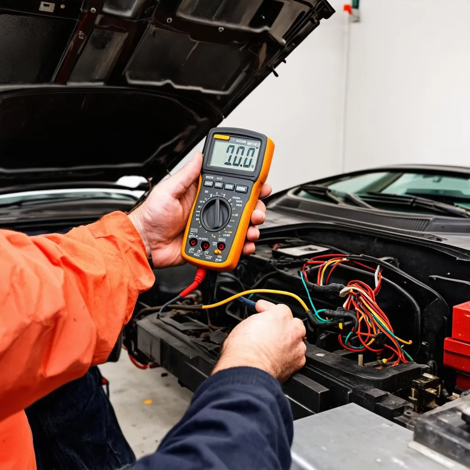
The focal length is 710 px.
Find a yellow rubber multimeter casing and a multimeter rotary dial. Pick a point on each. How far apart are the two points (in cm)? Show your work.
Yellow rubber multimeter casing: pixel (226, 196), depth ≈ 92.7 cm
Multimeter rotary dial: pixel (215, 214), depth ≈ 92.5 cm
Gap across the image ≈ 2.7 cm
Depth gap = 92.7 − 92.5 = 0.2 cm
Distance = √(gap across the image² + depth gap²) = √(2.7² + 0.2²) = 2.7 cm
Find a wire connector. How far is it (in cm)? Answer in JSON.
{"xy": [194, 282], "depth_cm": 90.9}
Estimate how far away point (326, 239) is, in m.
1.17
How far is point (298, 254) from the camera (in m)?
1.08
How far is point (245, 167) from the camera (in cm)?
93.8
